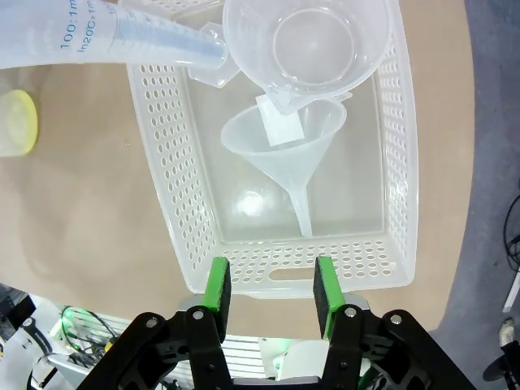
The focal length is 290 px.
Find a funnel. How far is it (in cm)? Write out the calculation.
Position in the image: (244, 138)
Endpoints: (221, 140), (316, 168)
Span in the image = √((316 − 221)² + (168 − 140)²) = 99 px
True span ≈ 10.1 cm
Depth = focal length × true span / span in the image = 290 × 10.1 / 99 = 29.6 cm
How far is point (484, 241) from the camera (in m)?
1.177
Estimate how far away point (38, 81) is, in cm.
31.4
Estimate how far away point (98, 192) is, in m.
0.355
